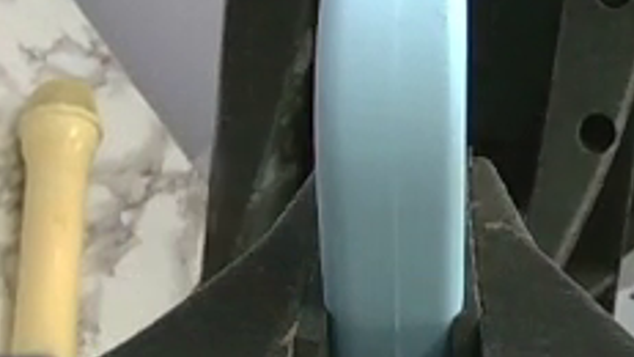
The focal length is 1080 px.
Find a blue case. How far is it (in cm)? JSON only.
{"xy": [391, 28], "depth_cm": 8.8}
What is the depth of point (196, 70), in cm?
84.2
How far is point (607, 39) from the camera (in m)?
0.237
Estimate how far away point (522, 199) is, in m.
0.233
